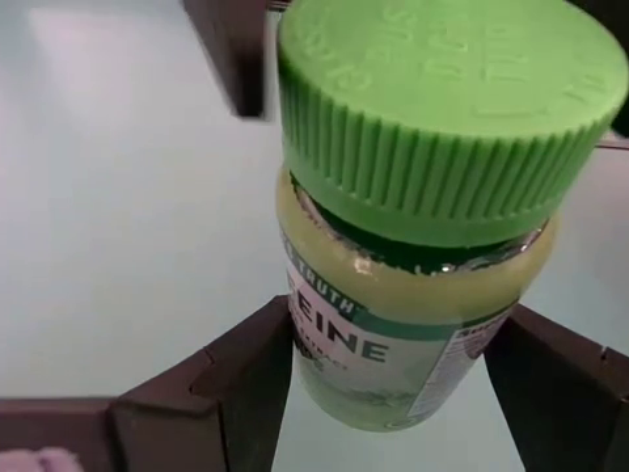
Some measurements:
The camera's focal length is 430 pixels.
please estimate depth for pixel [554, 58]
approx. 2.0 inches
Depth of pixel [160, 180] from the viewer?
approx. 11.0 inches
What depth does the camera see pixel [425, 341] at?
approx. 2.7 inches
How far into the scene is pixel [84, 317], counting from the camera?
approx. 8.2 inches
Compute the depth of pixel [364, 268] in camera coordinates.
approx. 2.5 inches
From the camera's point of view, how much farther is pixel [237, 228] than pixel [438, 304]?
approx. 7.7 inches
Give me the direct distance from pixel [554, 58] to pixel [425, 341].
approx. 1.8 inches
